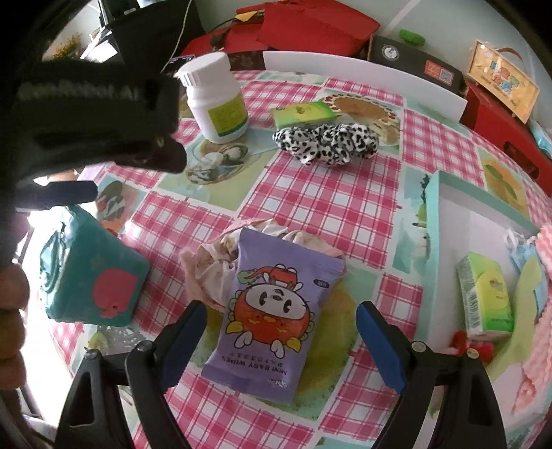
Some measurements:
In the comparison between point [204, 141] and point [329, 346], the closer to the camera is point [329, 346].
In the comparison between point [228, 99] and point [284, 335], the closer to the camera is point [284, 335].
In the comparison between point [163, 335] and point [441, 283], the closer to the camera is point [163, 335].
